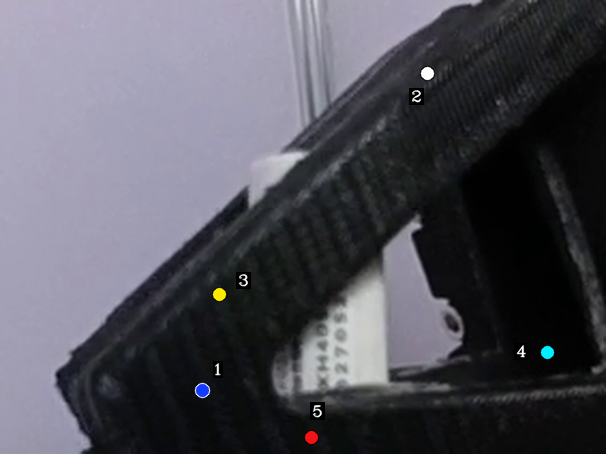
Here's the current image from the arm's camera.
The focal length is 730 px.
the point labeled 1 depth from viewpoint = 6.3 cm
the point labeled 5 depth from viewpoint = 6.5 cm
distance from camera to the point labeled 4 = 9.6 cm
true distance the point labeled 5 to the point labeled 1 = 1.1 cm
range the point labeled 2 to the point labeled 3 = 2.9 cm
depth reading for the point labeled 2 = 6.9 cm
